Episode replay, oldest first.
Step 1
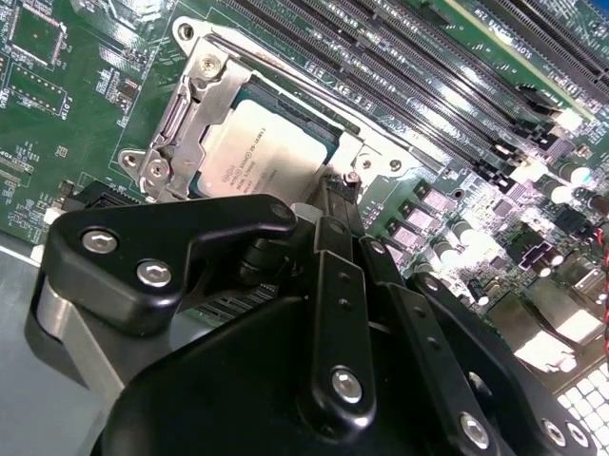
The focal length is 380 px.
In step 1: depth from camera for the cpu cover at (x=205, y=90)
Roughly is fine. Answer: Around 14 centimeters.
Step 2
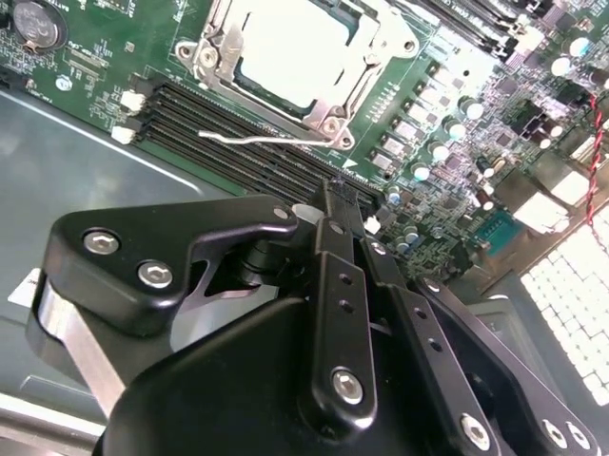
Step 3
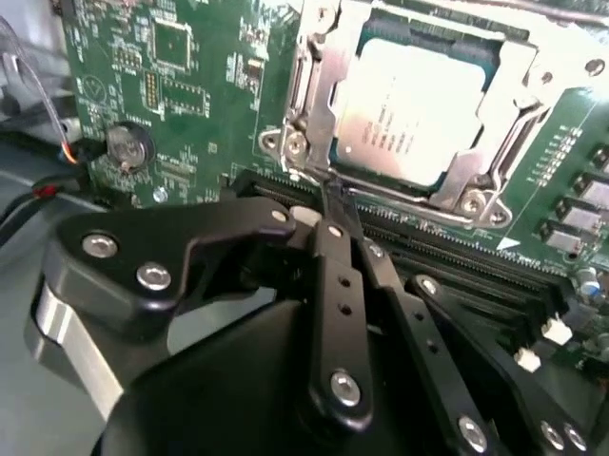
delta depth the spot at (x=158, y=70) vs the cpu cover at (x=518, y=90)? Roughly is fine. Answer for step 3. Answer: Around 4 centimeters.
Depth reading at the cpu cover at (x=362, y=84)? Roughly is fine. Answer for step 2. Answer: Around 18 centimeters.
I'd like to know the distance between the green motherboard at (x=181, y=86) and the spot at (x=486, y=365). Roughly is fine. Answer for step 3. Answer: Around 15 centimeters.
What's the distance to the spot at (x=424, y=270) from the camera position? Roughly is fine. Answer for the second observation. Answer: Around 26 centimeters.
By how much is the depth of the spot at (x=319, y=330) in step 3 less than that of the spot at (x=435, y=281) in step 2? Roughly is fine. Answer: 5 centimeters.
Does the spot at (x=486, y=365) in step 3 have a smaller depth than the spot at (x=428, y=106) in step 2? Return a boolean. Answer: True
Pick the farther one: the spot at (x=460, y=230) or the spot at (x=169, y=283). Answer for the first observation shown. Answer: The spot at (x=460, y=230).
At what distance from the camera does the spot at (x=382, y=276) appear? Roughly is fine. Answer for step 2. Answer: Around 11 centimeters.
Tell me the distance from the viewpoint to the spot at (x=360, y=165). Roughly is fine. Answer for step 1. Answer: Around 15 centimeters.
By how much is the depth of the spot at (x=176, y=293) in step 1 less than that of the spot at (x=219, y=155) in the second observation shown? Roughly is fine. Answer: 14 centimeters.
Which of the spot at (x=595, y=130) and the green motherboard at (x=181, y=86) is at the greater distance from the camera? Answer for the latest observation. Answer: The green motherboard at (x=181, y=86).
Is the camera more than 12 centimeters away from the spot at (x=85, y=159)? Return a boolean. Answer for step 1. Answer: True
